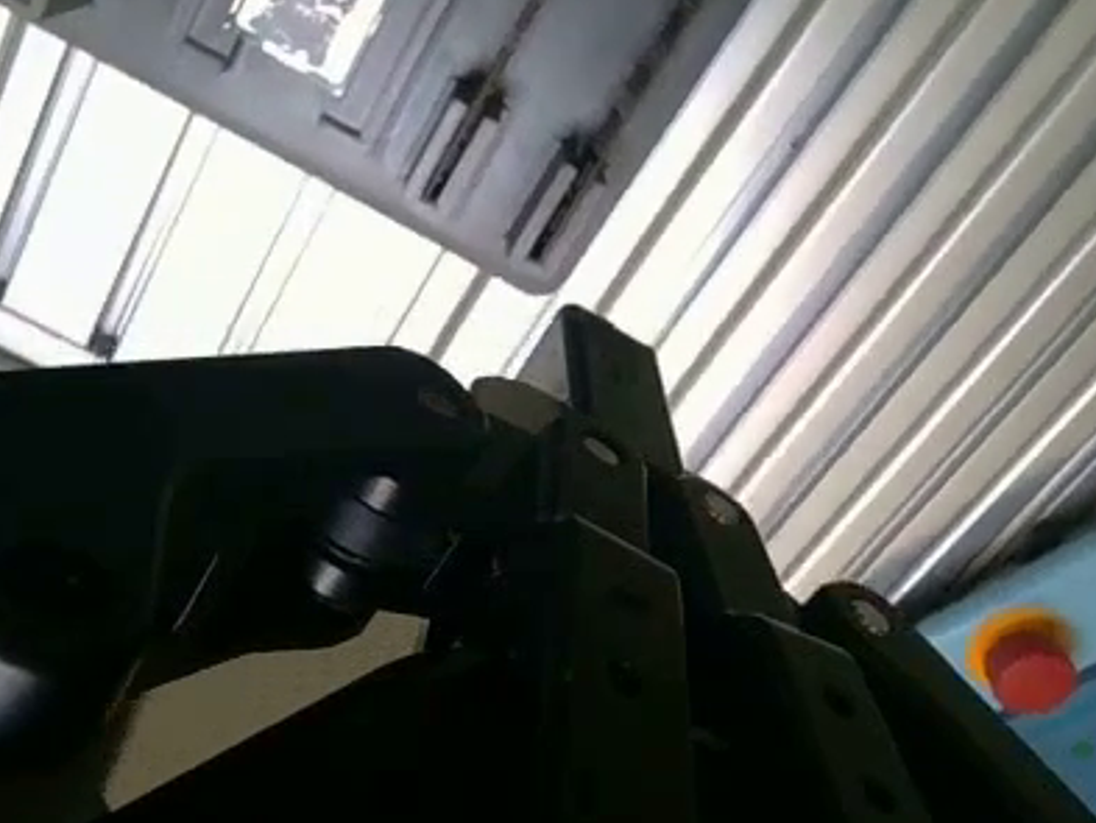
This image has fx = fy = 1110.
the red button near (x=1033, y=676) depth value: 37.4 centimeters
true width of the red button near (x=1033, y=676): 3.0 centimeters
